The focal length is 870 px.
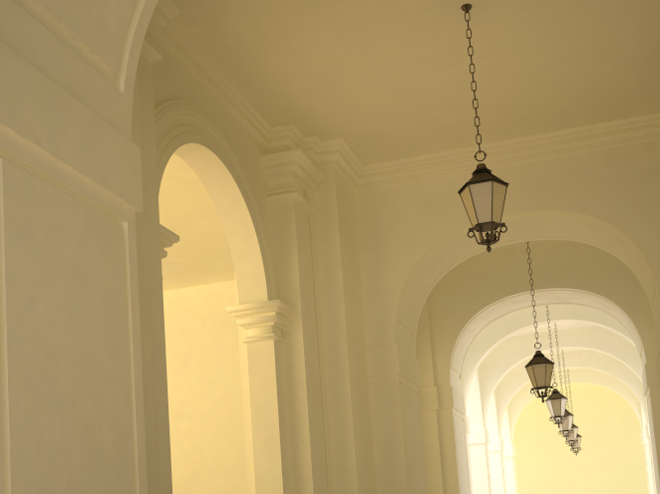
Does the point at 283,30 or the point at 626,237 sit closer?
the point at 283,30

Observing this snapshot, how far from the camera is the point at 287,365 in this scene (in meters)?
10.8

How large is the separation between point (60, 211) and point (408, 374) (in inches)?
332

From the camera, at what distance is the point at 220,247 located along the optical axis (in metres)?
16.3

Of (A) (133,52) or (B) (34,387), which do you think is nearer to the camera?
(B) (34,387)

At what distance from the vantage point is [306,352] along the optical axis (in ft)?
35.6

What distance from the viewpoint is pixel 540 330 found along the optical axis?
24.6 m

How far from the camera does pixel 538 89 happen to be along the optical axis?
1106cm

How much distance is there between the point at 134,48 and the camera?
5892 mm

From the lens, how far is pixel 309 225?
11838 millimetres

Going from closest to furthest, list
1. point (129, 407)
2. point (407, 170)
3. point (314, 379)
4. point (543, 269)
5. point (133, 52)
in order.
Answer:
point (129, 407) → point (133, 52) → point (314, 379) → point (407, 170) → point (543, 269)

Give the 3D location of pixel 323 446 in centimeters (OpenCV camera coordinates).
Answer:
(-9, 251, 1088)

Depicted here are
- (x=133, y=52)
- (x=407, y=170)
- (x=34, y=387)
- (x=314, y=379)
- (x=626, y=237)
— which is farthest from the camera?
(x=407, y=170)

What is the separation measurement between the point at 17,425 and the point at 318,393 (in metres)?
7.11

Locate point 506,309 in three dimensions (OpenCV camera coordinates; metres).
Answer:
(3.53, 1.22, 17.38)

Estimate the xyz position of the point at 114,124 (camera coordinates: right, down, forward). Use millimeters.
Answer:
(-1303, -716, 5623)

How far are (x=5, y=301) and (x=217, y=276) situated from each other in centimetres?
1380

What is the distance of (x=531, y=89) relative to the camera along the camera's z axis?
11.1m

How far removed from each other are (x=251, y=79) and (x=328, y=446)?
4.48 meters

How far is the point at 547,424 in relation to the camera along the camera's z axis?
36.8 m

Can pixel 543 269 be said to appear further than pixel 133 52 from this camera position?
Yes

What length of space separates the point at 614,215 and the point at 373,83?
3.78m

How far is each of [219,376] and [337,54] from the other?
9.40 meters
